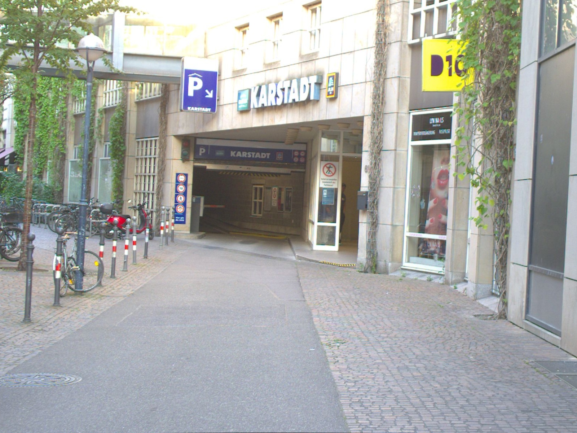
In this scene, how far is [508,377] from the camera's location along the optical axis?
1066 centimetres

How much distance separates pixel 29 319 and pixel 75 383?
5.23 meters

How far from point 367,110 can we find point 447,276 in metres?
4.71

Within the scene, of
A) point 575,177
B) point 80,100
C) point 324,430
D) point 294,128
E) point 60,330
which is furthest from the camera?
point 80,100

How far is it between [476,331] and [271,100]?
17770 millimetres

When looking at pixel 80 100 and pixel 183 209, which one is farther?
pixel 80 100

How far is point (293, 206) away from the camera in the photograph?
43.6 meters

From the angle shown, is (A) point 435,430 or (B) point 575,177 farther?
(B) point 575,177

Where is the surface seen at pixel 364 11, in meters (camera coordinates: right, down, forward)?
(1.65, -4.43, 26.89)

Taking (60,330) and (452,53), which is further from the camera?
(452,53)

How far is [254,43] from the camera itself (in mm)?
34037

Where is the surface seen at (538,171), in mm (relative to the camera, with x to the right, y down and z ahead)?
(2934, -527, 14568)

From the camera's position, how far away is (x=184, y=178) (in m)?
39.2

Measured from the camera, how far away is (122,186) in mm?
44109

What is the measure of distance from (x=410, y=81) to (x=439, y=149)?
7.43ft

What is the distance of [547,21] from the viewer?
14.5 m

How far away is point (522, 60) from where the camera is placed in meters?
15.7

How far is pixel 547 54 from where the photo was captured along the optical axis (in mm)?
14419

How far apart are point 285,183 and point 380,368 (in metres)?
33.5

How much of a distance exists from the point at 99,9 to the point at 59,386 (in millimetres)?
14858

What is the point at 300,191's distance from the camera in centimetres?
4301

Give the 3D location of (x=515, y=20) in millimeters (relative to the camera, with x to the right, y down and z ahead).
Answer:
(2903, -2499, 15872)

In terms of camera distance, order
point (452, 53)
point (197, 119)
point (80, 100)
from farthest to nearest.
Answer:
point (80, 100)
point (197, 119)
point (452, 53)
